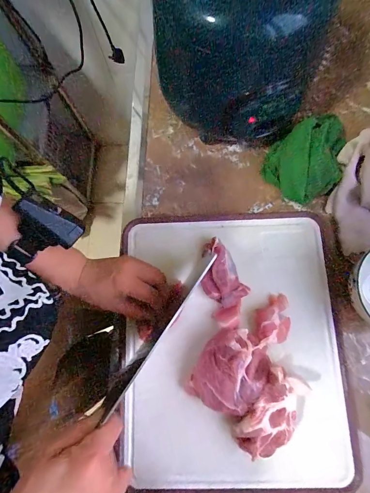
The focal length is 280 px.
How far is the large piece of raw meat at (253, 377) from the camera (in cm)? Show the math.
Edge pixels: (269, 296), (268, 457)
Physical span ~ 20.4 cm
Span in pixels = sqrt((269 - 268)**2 + (457 - 296)**2) = 161 px
Depth = focal length * physical span / span in pixels = 280 * 20.4 / 161 = 35.5 cm
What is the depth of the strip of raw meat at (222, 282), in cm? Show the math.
Edge pixels: (205, 244), (237, 324)
Physical span ~ 11.7 cm
Span in pixels = sqrt((237 - 205)**2 + (324 - 244)**2) = 86 px
Depth = focal length * physical span / span in pixels = 280 * 11.7 / 86 = 38.1 cm
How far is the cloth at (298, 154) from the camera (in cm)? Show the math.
Edge pixels: (265, 181), (338, 118)
Physical span ~ 14.8 cm
Span in pixels = sqrt((338 - 265)**2 + (181 - 118)**2) = 96 px
Depth = focal length * physical span / span in pixels = 280 * 14.8 / 96 = 43.2 cm
